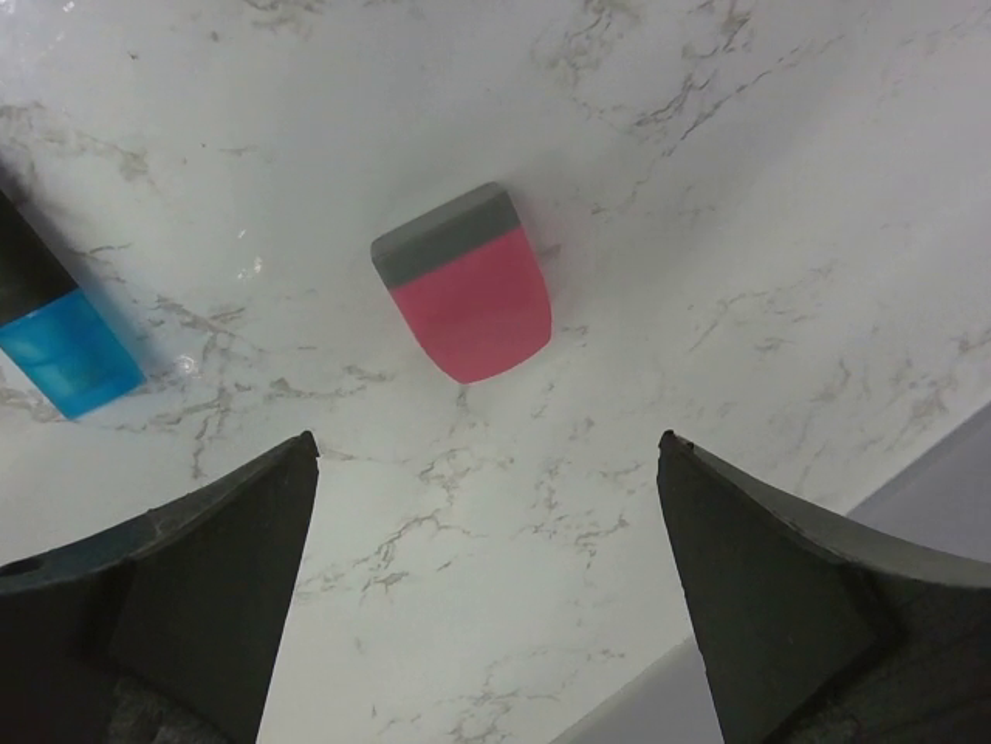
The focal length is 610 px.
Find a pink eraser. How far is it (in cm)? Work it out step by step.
Position in the image: (459, 270)
Edge pixels: (432, 211), (510, 367)
Size in pixels = √((510 − 432)² + (367 − 211)²) = 174 px
Physical size ≈ 5.4 cm
Depth = focal length × physical size / size in pixels = 610 × 5.4 / 174 = 18.9 cm
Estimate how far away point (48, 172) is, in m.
0.16
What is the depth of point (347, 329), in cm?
19.8
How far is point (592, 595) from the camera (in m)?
0.28
